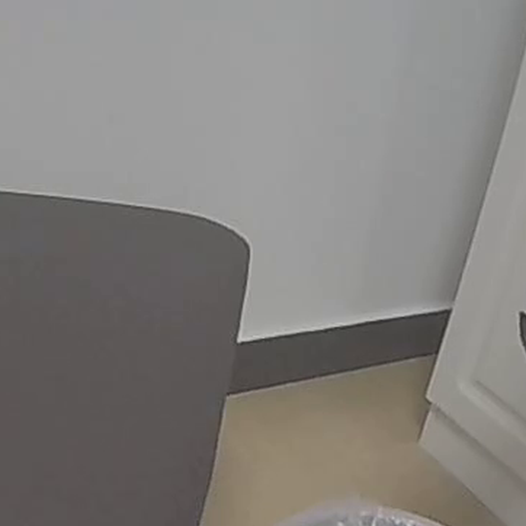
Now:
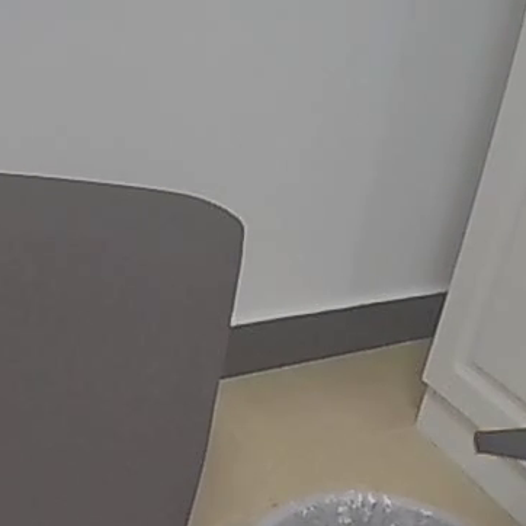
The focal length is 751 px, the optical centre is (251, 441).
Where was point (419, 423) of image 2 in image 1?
[422, 440]
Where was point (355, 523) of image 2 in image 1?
out of view
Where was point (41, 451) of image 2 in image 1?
[48, 468]
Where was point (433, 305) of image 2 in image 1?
[437, 323]
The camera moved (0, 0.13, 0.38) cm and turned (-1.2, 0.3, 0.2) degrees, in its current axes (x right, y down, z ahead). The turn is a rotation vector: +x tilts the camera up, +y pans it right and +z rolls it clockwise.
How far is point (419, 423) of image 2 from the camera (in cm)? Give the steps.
Match in image 1: (422, 440)
Lens distortion: small
Corrected for the turn = (422, 440) rotated by (1.2, -0.3, -0.2) degrees = (418, 424)
Disparity in x = 418 - 419 = -1 px, too small to triangulate
Depth ~ 110.6 cm
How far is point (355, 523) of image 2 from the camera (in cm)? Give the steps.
Match in image 1: out of view, so can't triangulate
Depth ~ 59.3 cm
